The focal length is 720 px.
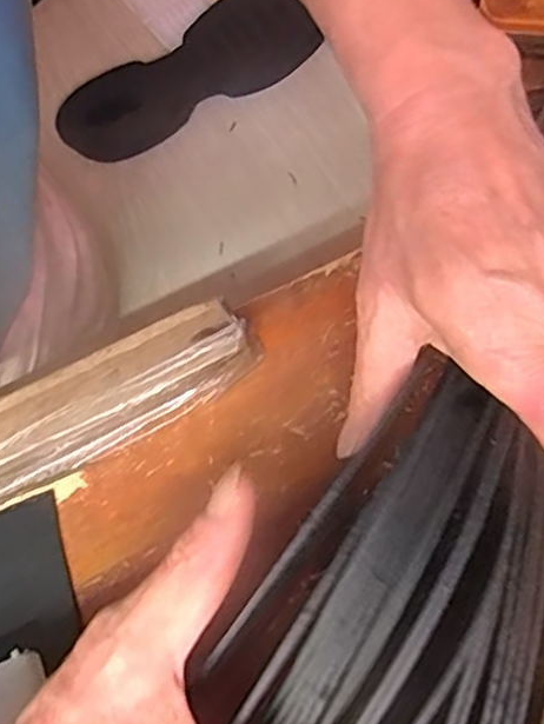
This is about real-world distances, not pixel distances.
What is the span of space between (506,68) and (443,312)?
0.090 meters

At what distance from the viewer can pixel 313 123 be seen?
2.074 ft

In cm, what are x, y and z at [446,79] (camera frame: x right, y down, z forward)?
(6.1, -9.9, 23.8)

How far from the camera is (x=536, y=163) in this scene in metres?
0.238

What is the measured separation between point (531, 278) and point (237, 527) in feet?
0.394

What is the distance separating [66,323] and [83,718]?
0.272 m

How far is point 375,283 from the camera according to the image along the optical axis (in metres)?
0.265

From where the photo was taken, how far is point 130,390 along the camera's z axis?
0.340m

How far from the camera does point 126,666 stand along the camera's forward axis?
0.728 ft

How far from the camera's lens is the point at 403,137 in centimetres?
24.3

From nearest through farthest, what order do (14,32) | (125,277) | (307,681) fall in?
(307,681) < (14,32) < (125,277)

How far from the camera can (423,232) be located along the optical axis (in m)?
0.238

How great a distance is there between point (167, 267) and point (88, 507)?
285 mm

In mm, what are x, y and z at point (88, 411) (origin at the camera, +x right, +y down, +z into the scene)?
(-83, 20, 339)

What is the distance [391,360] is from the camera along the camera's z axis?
27.0 centimetres

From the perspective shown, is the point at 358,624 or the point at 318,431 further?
the point at 318,431

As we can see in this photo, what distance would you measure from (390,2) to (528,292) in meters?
0.117

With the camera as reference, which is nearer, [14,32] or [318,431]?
[14,32]

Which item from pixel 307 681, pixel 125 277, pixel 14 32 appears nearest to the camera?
pixel 307 681

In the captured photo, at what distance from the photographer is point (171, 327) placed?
347 millimetres

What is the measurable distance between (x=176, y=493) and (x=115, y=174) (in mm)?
375

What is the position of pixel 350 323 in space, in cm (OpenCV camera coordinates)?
(4.0, -2.1, 36.0)

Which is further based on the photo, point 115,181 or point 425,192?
point 115,181
